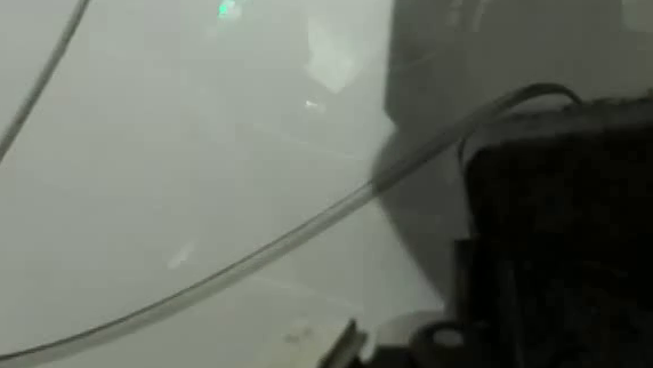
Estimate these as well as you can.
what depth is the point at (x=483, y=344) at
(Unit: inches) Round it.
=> approx. 5 inches
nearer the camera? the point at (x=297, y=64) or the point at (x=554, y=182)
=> the point at (x=554, y=182)
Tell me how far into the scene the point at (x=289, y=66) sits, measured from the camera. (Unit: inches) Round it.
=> approx. 11 inches
